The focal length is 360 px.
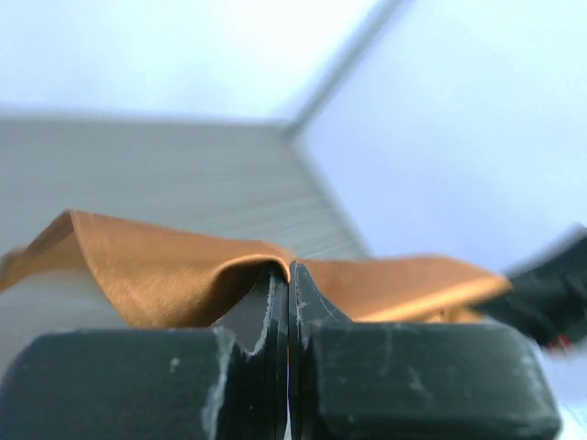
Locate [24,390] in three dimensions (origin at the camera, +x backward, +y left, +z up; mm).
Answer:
(-30, 23, -14)

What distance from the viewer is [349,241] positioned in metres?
0.93

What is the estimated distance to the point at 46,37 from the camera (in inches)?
21.10

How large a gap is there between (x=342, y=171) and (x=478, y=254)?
15.97 inches

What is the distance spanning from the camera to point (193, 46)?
2.241 ft

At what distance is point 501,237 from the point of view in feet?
2.47

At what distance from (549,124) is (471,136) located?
138 millimetres

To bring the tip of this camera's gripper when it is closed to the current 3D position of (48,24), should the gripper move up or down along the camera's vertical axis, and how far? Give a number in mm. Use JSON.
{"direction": "up", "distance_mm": 309}

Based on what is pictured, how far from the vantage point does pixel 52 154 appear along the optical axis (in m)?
0.61

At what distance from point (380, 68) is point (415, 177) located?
0.28 meters

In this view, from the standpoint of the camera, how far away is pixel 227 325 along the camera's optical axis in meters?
0.08

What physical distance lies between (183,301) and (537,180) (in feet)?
2.51

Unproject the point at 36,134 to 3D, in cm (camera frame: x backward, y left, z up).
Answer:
(-61.4, 44.5, 15.1)

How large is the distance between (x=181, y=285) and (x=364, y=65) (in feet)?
2.99

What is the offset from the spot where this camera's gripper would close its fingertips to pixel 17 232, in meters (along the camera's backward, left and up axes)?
(-0.357, 0.390, 0.003)

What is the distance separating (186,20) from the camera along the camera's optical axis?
0.63 metres

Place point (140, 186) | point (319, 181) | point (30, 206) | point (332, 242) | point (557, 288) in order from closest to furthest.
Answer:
point (557, 288), point (30, 206), point (140, 186), point (332, 242), point (319, 181)

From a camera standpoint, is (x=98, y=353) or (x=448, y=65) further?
(x=448, y=65)

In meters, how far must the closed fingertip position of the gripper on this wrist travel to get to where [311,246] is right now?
0.69

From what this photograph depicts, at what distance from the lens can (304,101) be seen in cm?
102.5

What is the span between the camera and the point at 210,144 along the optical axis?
2.801 feet

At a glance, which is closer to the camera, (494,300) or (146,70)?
(494,300)

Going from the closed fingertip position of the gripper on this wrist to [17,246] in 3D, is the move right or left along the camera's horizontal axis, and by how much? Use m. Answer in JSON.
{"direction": "left", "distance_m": 0.382}

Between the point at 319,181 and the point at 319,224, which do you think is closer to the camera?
the point at 319,224

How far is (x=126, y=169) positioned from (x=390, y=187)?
60.7 centimetres

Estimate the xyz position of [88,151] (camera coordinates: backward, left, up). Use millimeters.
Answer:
(-651, 375, 128)

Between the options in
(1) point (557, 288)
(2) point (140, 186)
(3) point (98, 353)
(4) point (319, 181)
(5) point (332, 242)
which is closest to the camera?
(3) point (98, 353)
